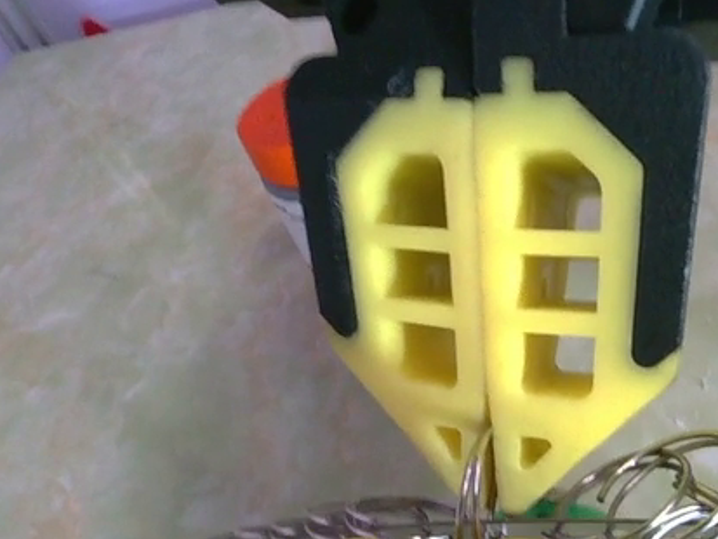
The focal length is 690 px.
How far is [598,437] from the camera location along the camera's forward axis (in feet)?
0.298

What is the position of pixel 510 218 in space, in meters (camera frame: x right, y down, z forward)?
(0.019, -0.006, 0.084)

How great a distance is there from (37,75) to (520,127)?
734mm

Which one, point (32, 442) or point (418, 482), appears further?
point (32, 442)

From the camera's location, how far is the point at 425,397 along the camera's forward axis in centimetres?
10.1

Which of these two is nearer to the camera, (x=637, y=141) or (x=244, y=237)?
(x=637, y=141)

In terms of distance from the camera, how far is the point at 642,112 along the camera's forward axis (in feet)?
0.240

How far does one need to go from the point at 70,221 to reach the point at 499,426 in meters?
0.448

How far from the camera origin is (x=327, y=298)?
10.2cm

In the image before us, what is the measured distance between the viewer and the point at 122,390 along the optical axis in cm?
34.8

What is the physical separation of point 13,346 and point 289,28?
34.3cm

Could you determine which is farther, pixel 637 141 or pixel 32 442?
pixel 32 442

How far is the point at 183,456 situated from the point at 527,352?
0.244m

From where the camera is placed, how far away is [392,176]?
0.093m

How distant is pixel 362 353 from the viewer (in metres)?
0.103

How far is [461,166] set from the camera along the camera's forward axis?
8.4 centimetres

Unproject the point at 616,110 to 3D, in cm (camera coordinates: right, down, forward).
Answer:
(2.8, -1.8, 7.4)
